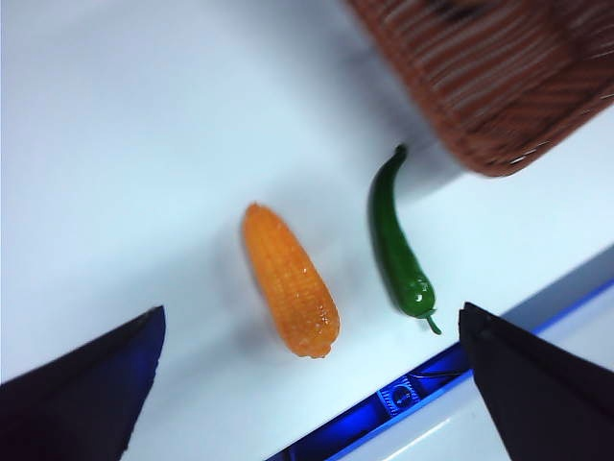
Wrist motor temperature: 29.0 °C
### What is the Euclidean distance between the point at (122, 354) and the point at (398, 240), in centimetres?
Around 28.4 cm

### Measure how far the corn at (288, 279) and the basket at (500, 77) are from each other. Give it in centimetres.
Around 27.0 cm

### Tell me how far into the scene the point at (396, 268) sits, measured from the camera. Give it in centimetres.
Around 35.6 cm

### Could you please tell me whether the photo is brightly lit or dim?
The photo is brightly lit.

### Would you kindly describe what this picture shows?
An orange corn cob and a green chili pepper lie on a white surface near a brown woven basket, with dark gripper fingers at the lower edges.

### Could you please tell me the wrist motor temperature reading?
The wrist motor temperature is 29.0 °C.

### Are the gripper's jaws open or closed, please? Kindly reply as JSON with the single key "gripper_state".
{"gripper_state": "open"}

